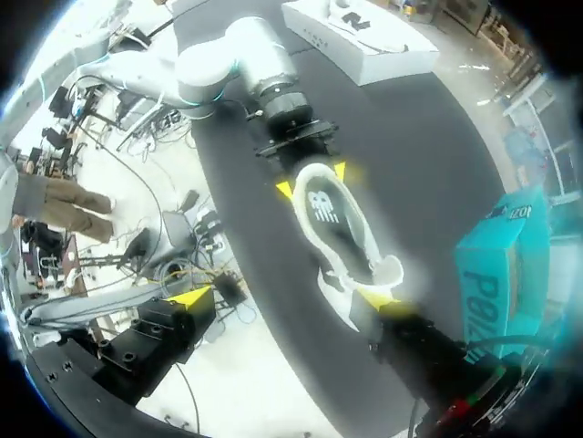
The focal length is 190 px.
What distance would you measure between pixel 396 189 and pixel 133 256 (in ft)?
4.050

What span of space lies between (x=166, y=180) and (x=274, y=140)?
1358 millimetres

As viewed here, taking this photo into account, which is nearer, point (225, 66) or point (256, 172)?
point (225, 66)

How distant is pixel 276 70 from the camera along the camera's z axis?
0.763 feet

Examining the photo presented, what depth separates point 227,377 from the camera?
3.624 ft

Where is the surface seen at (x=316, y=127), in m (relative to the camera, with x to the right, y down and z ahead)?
(0.049, -0.147, 0.274)

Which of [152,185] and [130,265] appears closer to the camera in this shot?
[130,265]

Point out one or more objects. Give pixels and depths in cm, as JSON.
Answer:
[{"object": "insole", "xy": [323, 205], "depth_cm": 28.7}]

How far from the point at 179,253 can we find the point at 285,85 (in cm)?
103.8

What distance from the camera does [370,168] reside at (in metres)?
0.321

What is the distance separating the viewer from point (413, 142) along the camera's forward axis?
1.012ft

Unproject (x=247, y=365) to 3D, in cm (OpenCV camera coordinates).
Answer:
(-27.2, 103.9, 108.5)

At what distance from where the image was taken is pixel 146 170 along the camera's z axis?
4.399 feet

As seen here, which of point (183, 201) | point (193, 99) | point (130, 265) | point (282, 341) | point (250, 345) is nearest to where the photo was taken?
point (193, 99)

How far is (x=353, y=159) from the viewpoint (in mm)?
327

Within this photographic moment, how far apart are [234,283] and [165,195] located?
87.9 centimetres

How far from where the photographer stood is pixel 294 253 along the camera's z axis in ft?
1.096

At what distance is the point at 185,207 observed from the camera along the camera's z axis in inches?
45.75
